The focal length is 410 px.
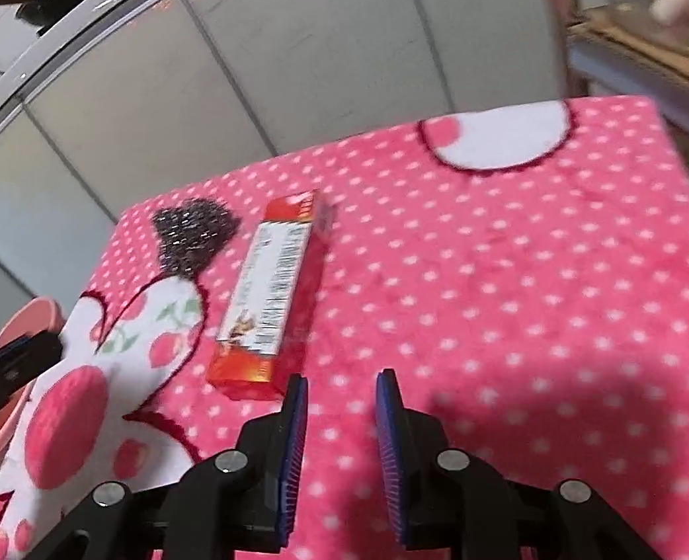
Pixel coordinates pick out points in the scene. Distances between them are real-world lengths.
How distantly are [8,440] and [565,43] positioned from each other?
661 millimetres

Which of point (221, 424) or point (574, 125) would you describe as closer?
point (221, 424)

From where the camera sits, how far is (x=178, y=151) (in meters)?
0.76

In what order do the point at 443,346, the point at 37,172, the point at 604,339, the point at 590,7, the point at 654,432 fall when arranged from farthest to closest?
the point at 37,172
the point at 590,7
the point at 443,346
the point at 604,339
the point at 654,432

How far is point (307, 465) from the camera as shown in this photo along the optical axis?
170 millimetres

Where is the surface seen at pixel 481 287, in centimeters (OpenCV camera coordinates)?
(6.9, 0.4, 19.7)

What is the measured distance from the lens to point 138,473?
19.7cm

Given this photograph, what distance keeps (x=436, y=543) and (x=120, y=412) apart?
24.1cm

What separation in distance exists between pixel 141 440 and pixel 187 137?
0.69 m

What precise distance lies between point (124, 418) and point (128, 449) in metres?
0.03

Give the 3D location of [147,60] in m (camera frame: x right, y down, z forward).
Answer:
(-0.369, -0.411, 0.617)

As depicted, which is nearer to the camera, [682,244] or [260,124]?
[682,244]

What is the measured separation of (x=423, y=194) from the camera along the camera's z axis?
0.25 m

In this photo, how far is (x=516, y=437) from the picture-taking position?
144mm

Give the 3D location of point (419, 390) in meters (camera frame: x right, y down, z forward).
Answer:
(0.033, 0.049, 0.175)

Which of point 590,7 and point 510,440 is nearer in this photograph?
point 510,440

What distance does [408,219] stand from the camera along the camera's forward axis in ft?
0.81

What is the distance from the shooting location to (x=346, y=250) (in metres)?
0.25

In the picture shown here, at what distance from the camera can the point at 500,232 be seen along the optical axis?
21.3 cm

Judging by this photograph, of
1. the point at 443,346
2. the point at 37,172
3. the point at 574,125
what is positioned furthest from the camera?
the point at 37,172

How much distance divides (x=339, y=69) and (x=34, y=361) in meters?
0.74

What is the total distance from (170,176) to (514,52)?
809mm

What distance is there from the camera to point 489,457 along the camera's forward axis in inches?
5.62
